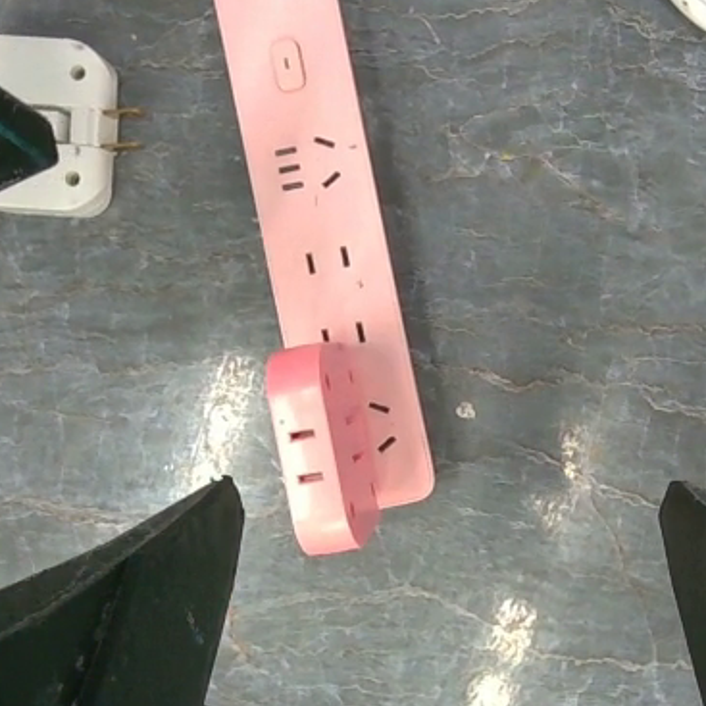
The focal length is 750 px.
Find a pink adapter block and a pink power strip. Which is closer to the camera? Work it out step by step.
Pink adapter block: at (316, 397), depth ≈ 21.9 cm
Pink power strip: at (281, 24), depth ≈ 26.8 cm
Comparison: 21.9 < 26.8
Answer: pink adapter block
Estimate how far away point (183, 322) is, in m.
0.302
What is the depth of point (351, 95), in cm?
26.9
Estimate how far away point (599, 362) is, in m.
0.300
